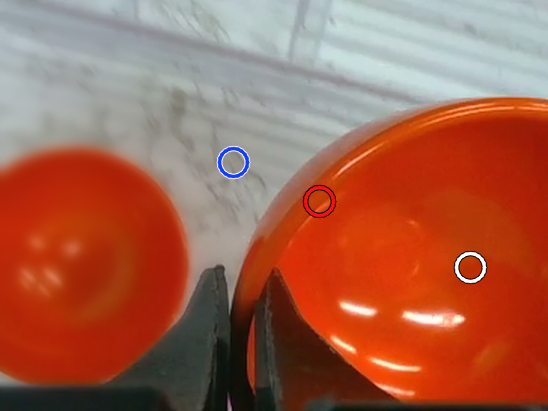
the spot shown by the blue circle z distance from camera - 0.339 m
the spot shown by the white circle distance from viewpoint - 0.174 m
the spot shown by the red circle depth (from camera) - 0.113 m
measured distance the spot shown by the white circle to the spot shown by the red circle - 0.080 m
